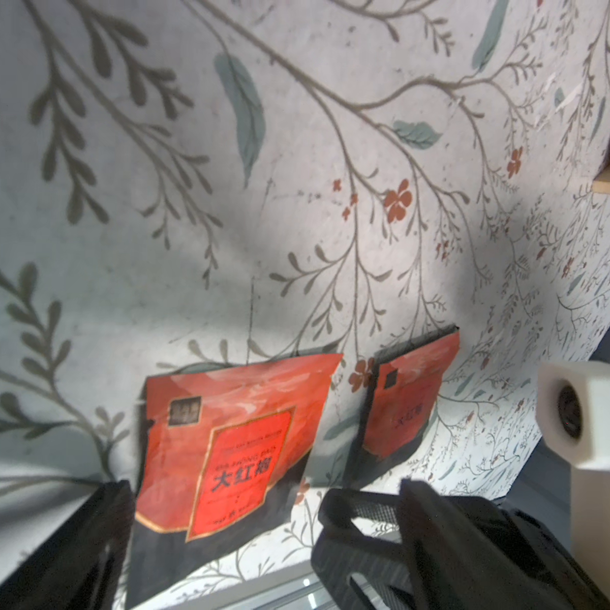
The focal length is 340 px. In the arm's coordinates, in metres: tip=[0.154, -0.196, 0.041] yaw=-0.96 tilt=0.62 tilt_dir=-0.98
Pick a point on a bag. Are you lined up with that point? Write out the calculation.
Bag: at (232, 420)
Spot straight below the gripper: (216, 436)
Offset right in the image ≈ 0.006 m
Offset up in the image ≈ 0.003 m
Image right, in the arm's axes = (cos(yaw), sin(yaw)) = (cos(-0.96), sin(-0.96)) = (0.574, -0.819)
Image up, in the arm's axes = (-sin(yaw), cos(yaw)) = (0.819, 0.574)
Move = offset right × image right + offset up × image up = 0.006 × (0.574, -0.819) + 0.003 × (0.819, 0.574) = (0.006, -0.003) m
Target = tip + move = (0.154, -0.196) + (0.006, -0.003) = (0.160, -0.199) m
Distance to move = √(0.006² + (-0.003)²) = 0.007 m
Lined up (within 0.02 m)? 0.007 < 0.02, so yes
